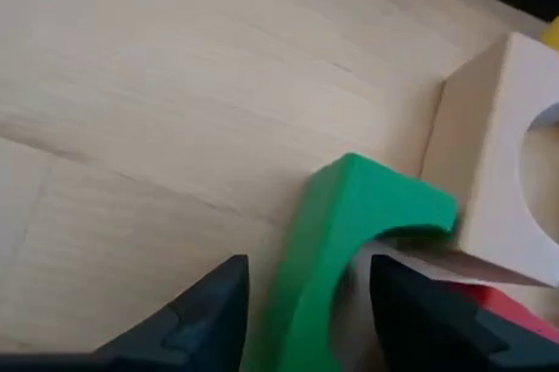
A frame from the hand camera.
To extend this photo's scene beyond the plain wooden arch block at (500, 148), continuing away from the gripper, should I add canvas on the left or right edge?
right
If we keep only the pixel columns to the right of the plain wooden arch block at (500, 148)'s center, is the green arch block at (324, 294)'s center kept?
no
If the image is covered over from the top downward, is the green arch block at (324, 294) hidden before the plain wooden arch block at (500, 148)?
no
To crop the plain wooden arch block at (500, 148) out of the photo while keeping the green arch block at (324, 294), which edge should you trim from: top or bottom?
top
